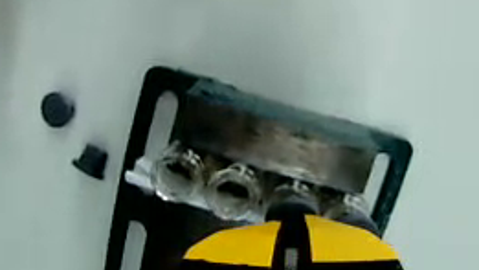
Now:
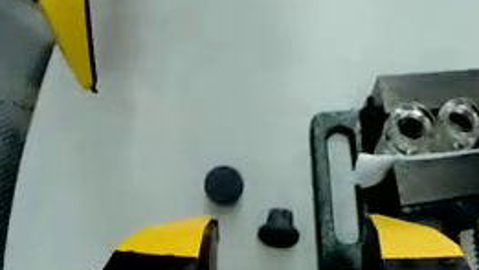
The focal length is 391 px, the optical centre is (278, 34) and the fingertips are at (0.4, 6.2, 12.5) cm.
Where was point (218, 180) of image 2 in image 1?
[53, 106]
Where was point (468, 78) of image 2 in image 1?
[297, 136]
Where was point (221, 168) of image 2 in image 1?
[57, 95]
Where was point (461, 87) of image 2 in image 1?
[277, 144]
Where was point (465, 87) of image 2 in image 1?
[282, 146]
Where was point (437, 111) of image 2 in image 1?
[212, 173]
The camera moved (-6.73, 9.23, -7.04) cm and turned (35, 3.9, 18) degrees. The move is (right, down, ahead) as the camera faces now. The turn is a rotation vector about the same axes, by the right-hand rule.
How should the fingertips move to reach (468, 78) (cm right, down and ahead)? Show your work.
Same point in image 1: (297, 136)
Lens distortion: large, but it has little effect on this depth
With the camera's turn undone = (297, 136) rotated by (-35, -3.9, -18) degrees = (368, 471)
Parallax in y = 471 − 78 = 393 px
Pixels from centre = 471 − 34 = 437 px
Depth = (focal length × move down − pixels from centre × move ahead) / parallax = (391 × 9.23 − 437 × (-7.04)) / 393 = (3608.93 − (-3076.48)) / 393 = 6685.41 / 393 = 17.0 cm
Right of the camera ≈ 9.1 cm
Down from the camera ≈ 2.1 cm
Offset = (right, down, depth) − fingertips = (9.1, 2.1, 17.0) − (0.4, 6.2, 12.5) = (8.7, -4.1, 4.5) cm
Between the fingers? no
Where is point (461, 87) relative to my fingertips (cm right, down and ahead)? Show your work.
Same point in image 1: (277, 144)
Lens distortion: large, but it has little effect on this depth
With the camera's turn undone = (277, 144) rotated by (-35, -3.9, -18) degrees = (345, 501)
Parallax in y = 501 − 87 = 414 px
Pixels from centre = 501 − 34 = 467 px
Depth = (focal length × move down − pixels from centre × move ahead) / parallax = (391 × 9.23 − 467 × (-7.04)) / 414 = (3608.93 − (-3287.68)) / 414 = 6896.61 / 414 = 16.7 cm
Right of the camera ≈ 8.5 cm
Down from the camera ≈ 2.5 cm
Offset = (right, down, depth) − fingertips = (8.5, 2.5, 16.7) − (0.4, 6.2, 12.5) = (8.1, -3.7, 4.2) cm
Between the fingers? no
